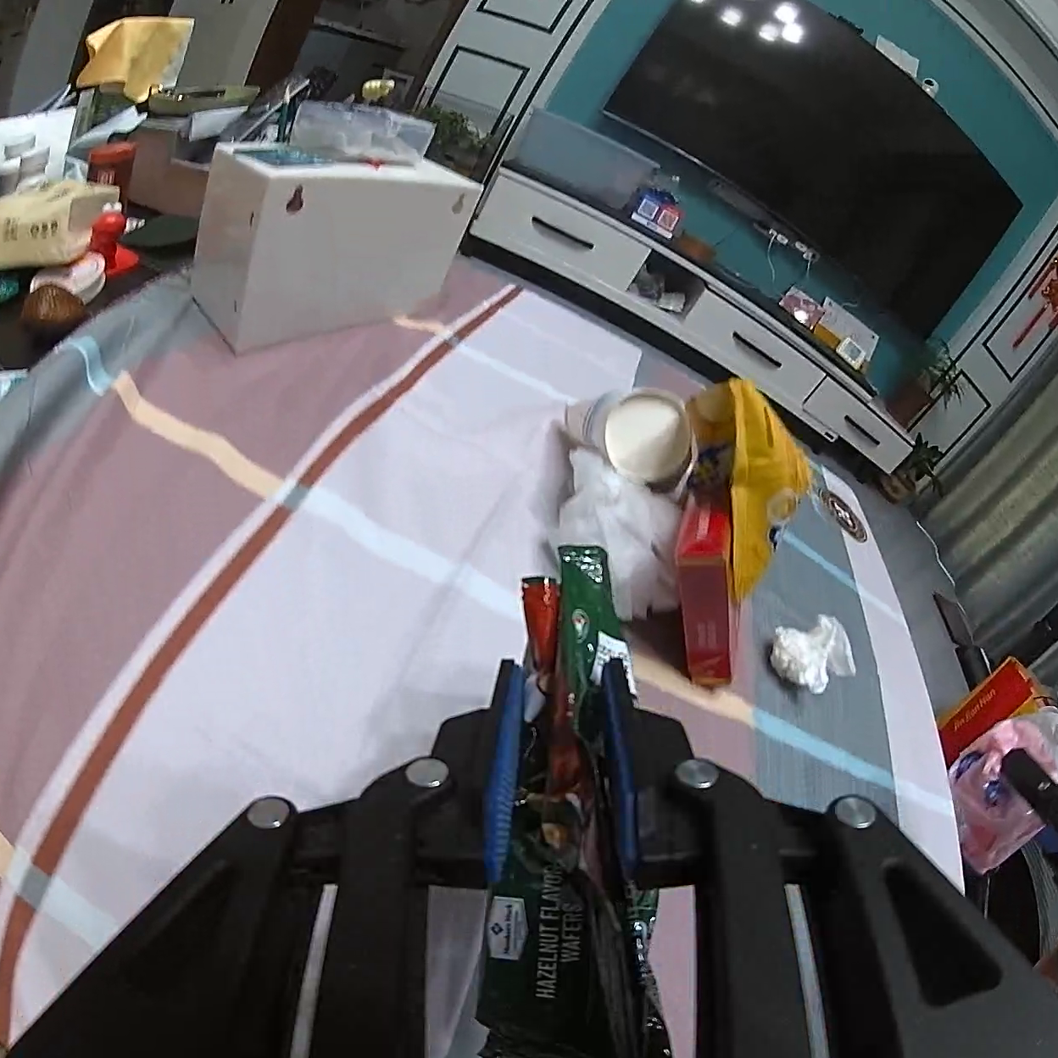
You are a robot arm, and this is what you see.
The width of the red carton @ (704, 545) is 24 mm.
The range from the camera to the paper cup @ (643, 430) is 280 mm.
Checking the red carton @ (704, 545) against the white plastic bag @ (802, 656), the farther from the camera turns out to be the white plastic bag.
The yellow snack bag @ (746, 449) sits 224 mm from the camera.
